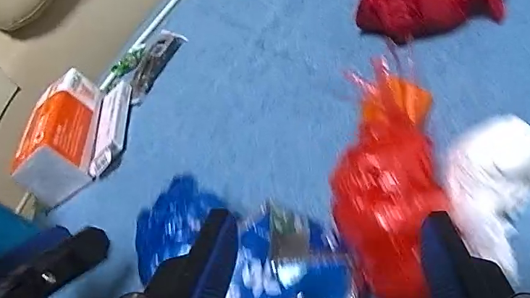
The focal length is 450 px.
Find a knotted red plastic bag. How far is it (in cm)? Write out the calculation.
Pixel: (387, 191)
Opposite edges: (332, 175), (447, 198)
Size in the image = √((447 - 332)² + (198 - 175)²) = 117 px
Real size ≈ 4.7 cm
Depth = focal length × real size / size in the image = 450 × 4.7 / 117 = 18.1 cm
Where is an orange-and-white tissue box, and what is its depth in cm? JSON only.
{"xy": [53, 158], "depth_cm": 39.3}
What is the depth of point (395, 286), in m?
0.165
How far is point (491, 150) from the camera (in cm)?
16.4
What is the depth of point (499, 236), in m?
0.165
